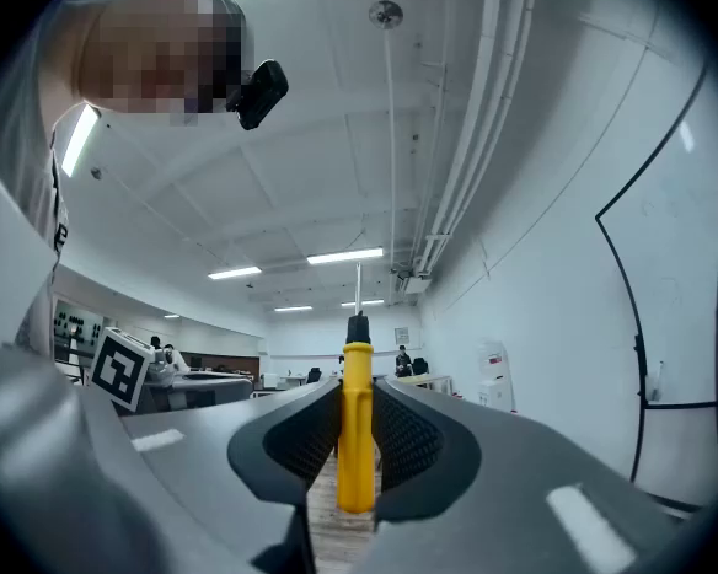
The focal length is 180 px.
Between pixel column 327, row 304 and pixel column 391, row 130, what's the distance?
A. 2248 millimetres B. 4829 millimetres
B
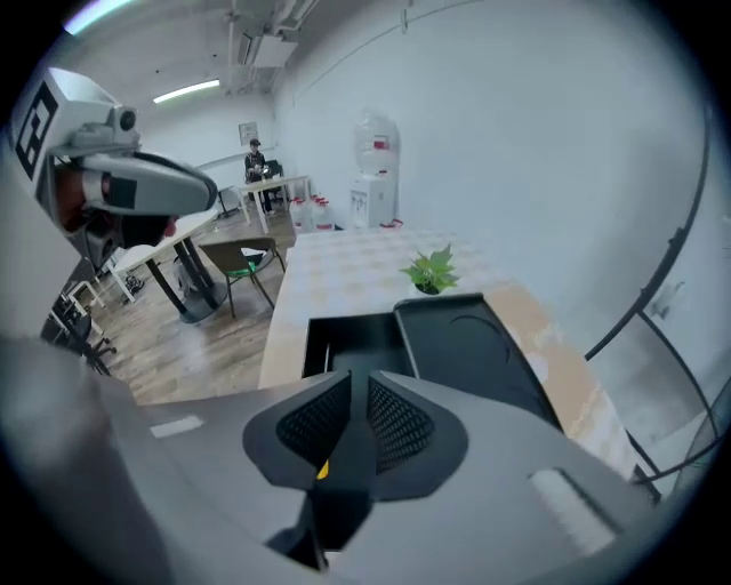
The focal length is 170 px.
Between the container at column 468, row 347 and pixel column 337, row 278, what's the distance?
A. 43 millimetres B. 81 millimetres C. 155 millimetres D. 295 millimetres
D
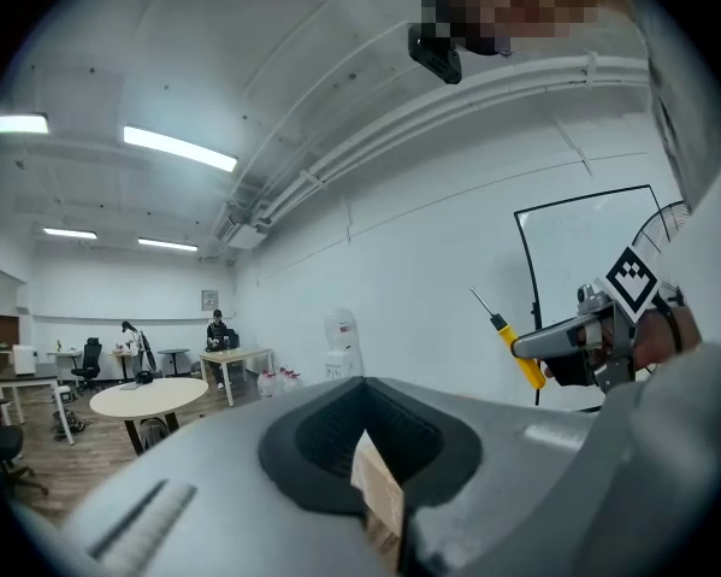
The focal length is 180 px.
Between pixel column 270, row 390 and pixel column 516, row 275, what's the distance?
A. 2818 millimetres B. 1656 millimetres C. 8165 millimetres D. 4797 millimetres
A
